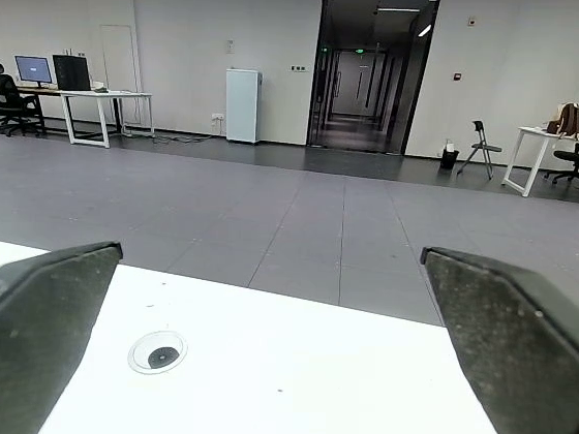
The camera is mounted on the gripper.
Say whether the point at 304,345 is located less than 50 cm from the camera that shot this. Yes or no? yes
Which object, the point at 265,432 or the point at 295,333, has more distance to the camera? the point at 295,333
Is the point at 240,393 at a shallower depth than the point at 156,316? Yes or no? yes
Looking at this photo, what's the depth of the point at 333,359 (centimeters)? 32.7 cm
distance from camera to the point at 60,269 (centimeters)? 6.7 cm
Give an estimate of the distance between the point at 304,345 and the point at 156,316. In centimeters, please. 17.7 cm
